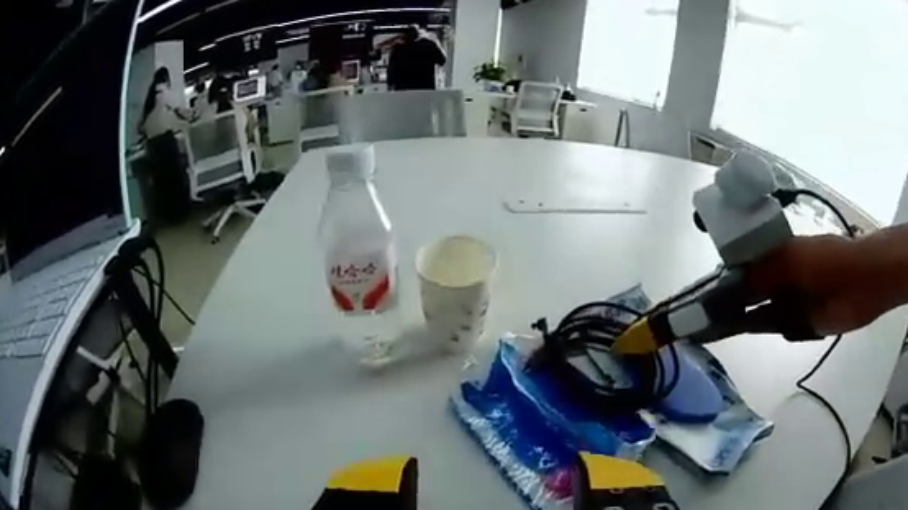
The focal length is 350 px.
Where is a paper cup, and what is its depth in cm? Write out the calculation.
Pixel: (458, 264)
Edge pixels: (456, 236), (456, 351)
Size in the image = 351 - 236 = 115 px
True size ~ 10.0 cm
Distance = focal length * true size / size in the image = 350 * 10.0 / 115 = 30.4 cm
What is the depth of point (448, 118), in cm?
102.3
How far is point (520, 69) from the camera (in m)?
5.231
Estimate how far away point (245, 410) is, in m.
0.223
